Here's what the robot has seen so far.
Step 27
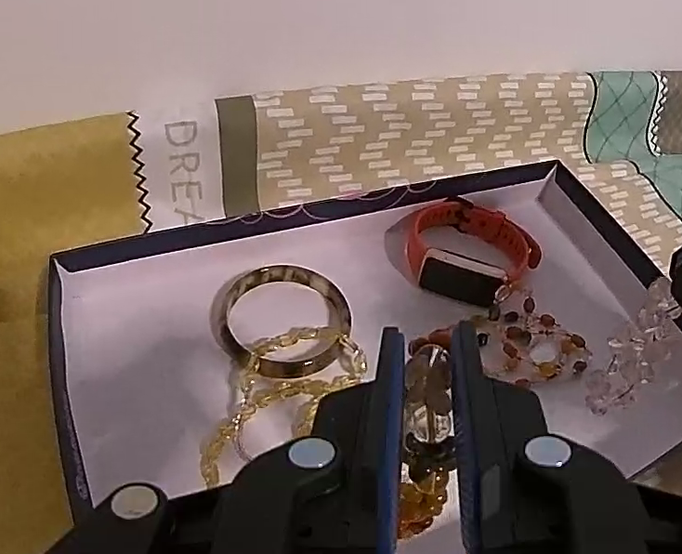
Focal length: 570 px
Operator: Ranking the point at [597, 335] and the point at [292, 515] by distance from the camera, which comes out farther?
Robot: point at [597, 335]
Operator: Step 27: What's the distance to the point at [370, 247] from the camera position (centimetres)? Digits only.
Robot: 30.6
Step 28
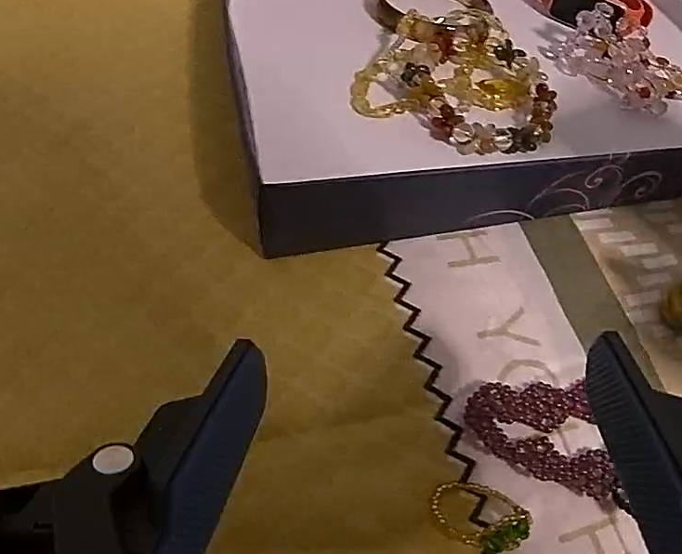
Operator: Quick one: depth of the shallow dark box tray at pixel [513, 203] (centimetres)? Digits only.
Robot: 18.2
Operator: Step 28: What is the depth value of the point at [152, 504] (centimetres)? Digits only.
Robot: 7.7
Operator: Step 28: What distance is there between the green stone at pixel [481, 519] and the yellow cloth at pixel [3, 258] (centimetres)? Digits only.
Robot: 16.3
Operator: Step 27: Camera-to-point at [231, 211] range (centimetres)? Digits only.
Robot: 35.1
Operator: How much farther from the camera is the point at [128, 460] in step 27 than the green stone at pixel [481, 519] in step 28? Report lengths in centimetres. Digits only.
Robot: 8.4
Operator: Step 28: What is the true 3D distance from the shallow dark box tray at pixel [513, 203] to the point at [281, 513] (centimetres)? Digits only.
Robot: 12.1
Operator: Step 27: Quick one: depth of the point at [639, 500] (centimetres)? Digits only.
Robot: 6.6
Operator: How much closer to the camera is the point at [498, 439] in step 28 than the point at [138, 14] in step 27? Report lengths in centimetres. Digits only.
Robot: 12.5
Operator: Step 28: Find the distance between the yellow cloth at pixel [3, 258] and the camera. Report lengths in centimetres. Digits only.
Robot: 16.5
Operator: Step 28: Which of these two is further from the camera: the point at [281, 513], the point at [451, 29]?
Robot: point at [451, 29]
